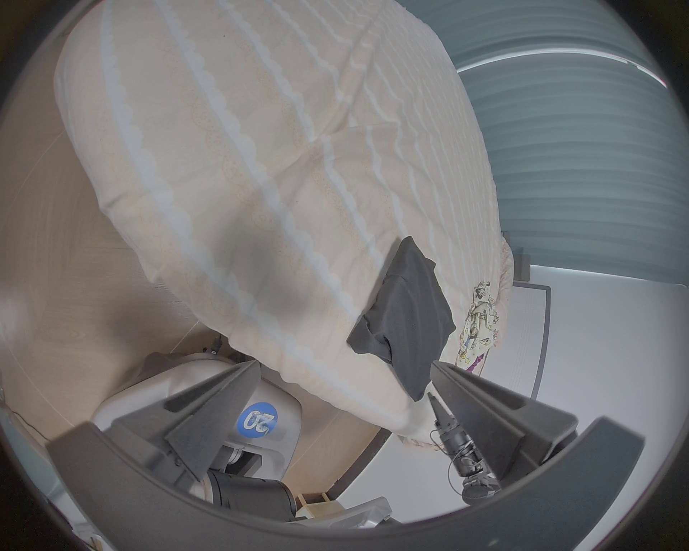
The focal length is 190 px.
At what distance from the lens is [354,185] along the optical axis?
0.665 feet

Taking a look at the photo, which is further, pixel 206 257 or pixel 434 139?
pixel 434 139

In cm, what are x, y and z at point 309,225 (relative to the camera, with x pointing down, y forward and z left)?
(-4.8, 17.3, 3.3)

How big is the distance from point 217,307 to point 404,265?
8.48 inches

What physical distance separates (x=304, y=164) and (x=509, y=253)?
162.2 cm

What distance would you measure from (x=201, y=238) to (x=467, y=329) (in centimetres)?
74.4

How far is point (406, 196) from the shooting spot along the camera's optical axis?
0.886 feet

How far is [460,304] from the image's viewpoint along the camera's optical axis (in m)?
0.505

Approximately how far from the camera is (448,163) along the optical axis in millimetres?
393

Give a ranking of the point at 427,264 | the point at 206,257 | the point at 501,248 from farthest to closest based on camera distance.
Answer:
the point at 501,248 > the point at 427,264 > the point at 206,257

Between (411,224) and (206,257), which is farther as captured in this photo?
(411,224)

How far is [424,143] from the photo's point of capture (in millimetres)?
306

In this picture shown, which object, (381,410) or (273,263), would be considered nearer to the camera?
(273,263)

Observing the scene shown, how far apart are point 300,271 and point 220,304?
0.252 feet

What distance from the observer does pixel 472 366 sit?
729 millimetres

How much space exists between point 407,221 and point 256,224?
0.223 metres

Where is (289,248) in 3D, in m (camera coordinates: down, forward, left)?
(-0.025, 0.163, 0.048)

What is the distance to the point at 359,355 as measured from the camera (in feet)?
0.766

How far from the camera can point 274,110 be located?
0.428 ft

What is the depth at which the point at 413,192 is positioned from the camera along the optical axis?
0.284m

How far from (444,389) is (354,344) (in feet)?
0.453

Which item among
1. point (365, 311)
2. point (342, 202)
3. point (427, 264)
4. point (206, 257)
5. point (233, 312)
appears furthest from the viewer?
point (427, 264)

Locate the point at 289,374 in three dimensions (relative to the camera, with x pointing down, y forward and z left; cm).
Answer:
(11.2, 19.1, 6.1)
